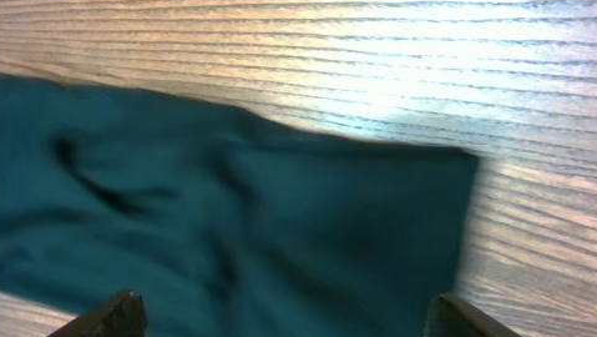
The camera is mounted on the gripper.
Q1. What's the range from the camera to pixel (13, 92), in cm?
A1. Approximately 31.2 centimetres.

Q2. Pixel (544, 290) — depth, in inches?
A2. Maybe 8.9 inches.

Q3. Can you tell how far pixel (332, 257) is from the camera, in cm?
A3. Roughly 26.0 centimetres from the viewpoint.

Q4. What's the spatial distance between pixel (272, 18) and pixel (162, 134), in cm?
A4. Around 10.9 centimetres.

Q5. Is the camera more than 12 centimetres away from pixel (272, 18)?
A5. yep

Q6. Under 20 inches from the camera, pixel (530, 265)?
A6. yep

